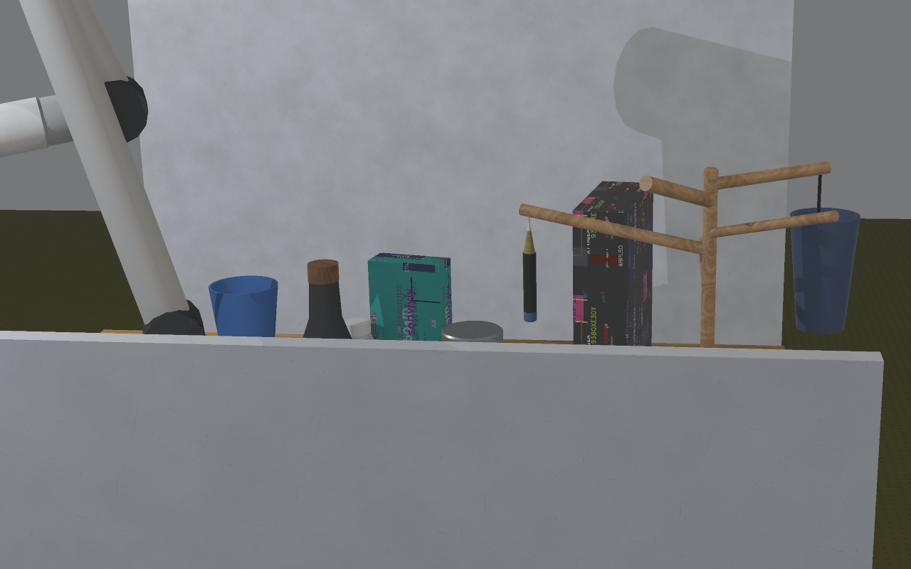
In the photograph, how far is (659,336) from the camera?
2.083m

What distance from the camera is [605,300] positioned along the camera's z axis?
5.439 feet

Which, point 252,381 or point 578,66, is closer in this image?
point 252,381

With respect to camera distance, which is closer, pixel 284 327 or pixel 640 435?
pixel 640 435

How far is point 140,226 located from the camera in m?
1.429

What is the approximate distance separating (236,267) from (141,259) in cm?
72.0

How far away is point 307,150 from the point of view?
208.9 cm

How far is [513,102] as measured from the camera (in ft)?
6.636

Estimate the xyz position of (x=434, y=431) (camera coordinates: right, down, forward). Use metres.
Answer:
(-0.015, 0.106, 1.046)

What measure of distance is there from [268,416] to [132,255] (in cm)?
43.3

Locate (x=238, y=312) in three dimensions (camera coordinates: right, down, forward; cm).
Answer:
(-25.9, 3.4, 173.7)

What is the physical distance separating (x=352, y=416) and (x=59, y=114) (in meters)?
0.539

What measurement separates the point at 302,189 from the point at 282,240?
85mm

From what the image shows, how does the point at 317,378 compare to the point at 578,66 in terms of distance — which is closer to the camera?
the point at 317,378

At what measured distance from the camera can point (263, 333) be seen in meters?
1.758

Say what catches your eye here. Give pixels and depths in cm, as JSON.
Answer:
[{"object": "box", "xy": [613, 269], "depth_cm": 164.5}]

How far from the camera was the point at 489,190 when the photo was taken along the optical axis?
2.063m

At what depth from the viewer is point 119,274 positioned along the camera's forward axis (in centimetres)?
542.7
